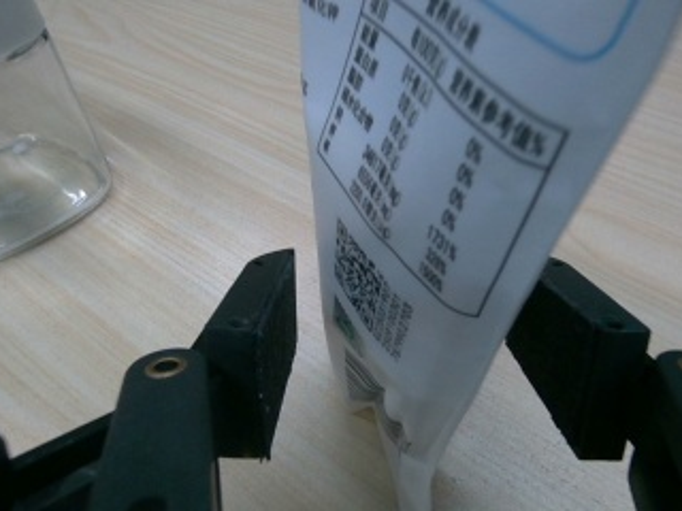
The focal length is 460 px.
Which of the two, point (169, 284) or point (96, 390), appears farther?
point (169, 284)

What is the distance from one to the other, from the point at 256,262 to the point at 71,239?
0.419 ft

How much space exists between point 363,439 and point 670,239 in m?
0.156

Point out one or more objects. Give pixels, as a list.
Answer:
- pouch (444, 192)

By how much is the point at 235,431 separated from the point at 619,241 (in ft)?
0.583

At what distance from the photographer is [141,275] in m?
0.174

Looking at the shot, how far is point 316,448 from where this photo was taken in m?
0.133

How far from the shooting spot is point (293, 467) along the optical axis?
0.425ft

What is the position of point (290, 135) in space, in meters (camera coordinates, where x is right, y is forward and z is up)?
(-0.025, 0.233, 0.060)

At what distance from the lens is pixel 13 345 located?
0.154 metres

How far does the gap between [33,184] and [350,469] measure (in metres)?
0.168

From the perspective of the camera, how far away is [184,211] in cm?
19.6

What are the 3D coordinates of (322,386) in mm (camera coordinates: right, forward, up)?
(-5, 145, -41)

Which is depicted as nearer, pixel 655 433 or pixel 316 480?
pixel 655 433

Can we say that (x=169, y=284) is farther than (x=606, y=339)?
Yes

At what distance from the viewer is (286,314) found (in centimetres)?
8.8

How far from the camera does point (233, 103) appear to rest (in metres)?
0.252

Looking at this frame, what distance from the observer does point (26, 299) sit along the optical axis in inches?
6.55
